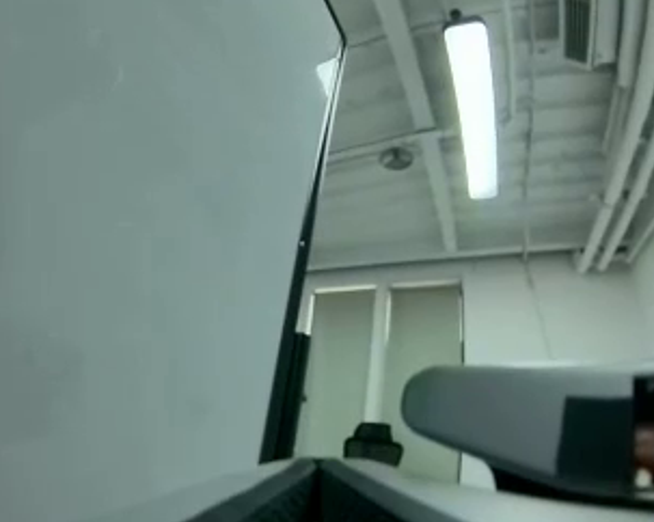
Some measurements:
Estimate depth: the spot at <557, 87>. (Unit: m)
About 1.52m.

Estimate depth: the spot at <570, 98>. (Unit: m)
About 1.55m.

Estimate depth: the spot at <335, 287>. (Unit: m)
About 3.40m.

Estimate depth: the spot at <359, 434>. (Unit: m)
About 2.33m.

Estimate depth: the spot at <42, 473>. (Unit: m)
About 0.09m.

Estimate depth: the spot at <275, 359>. (Unit: m)
About 0.25m.

